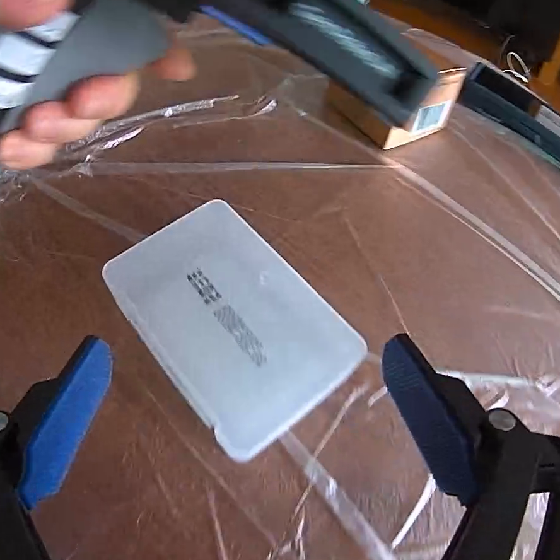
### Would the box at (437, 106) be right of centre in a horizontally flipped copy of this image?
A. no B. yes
A

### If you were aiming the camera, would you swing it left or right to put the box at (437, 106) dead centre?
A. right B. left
A

